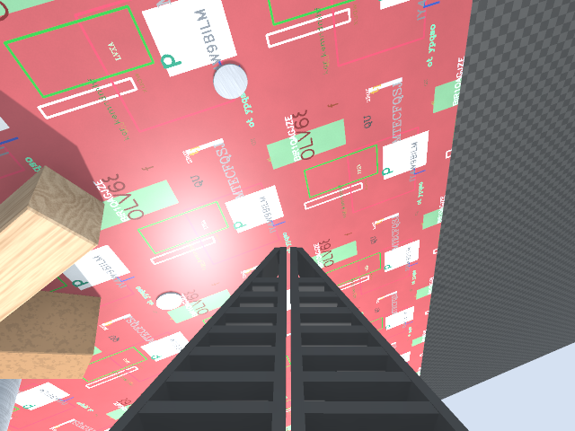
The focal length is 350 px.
How far away does the coin seen at (230, 81) sit from the point where this was shot, in mm? Digits only.
=> 241
Looking at this photo, what's the depth of the block seen at (43, 234), in mm? Digits only.
=> 219
closer to camera: the spot at (187, 300) or the box seen at (49, 337)?
=> box seen at (49, 337)
The spot at (532, 67) and the spot at (41, 145): which of them is farther from the lens?
=> spot at (532, 67)
Which of the spot at (157, 75) and the spot at (521, 188) is the camera farther from?
=> spot at (521, 188)
